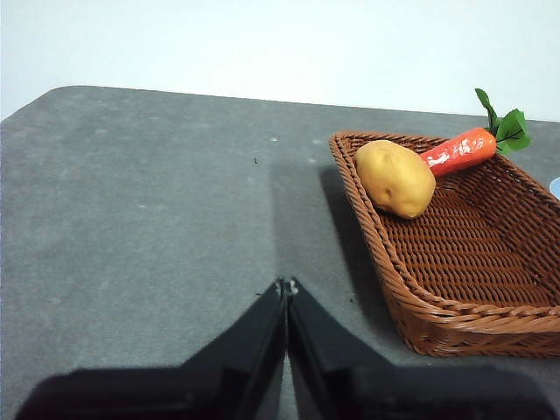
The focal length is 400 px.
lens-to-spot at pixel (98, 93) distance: 67.5 cm.
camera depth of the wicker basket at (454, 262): 35.3 cm.
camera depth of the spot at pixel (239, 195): 43.0 cm.
